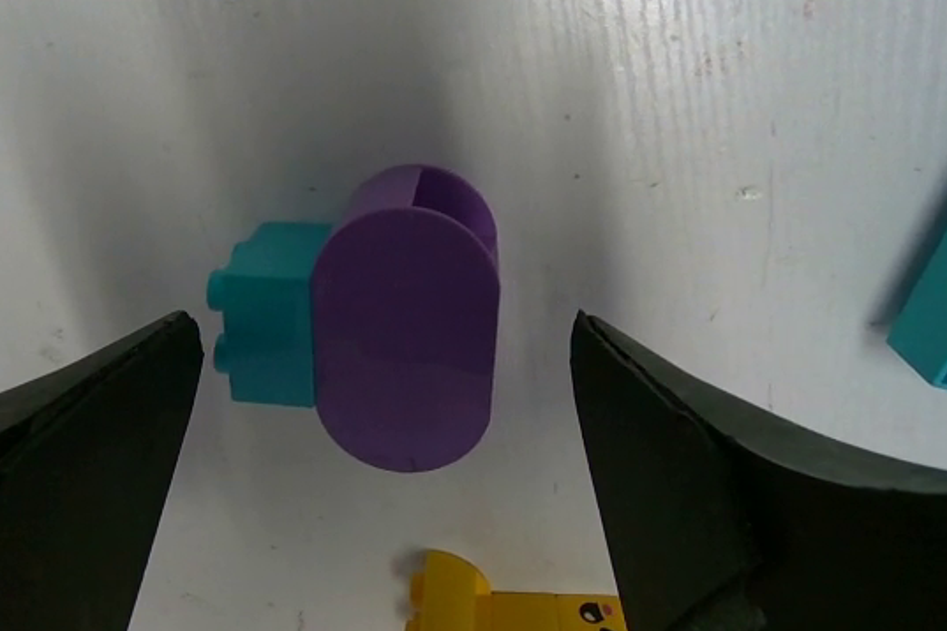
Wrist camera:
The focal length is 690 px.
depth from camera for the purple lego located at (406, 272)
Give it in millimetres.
Maybe 137 mm.

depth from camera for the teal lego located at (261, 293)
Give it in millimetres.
Maybe 143 mm.

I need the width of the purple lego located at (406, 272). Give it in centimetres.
It's about 3.7 cm across.

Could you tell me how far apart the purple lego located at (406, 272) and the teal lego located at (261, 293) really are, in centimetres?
Approximately 3.1 cm.

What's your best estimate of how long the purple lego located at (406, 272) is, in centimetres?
6.9 cm end to end.

